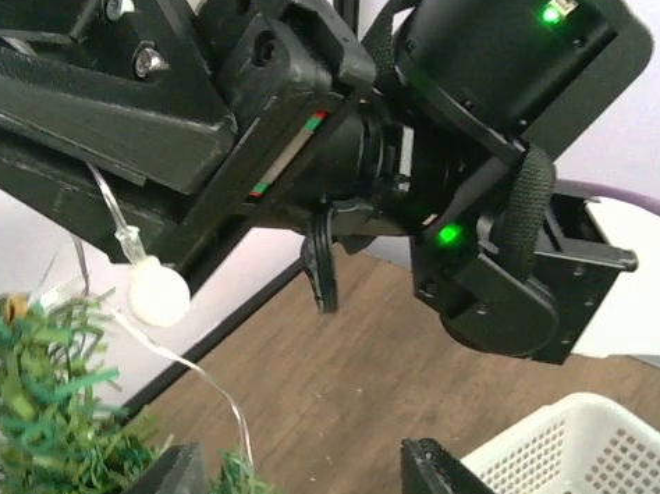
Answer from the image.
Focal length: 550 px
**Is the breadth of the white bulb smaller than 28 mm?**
Yes

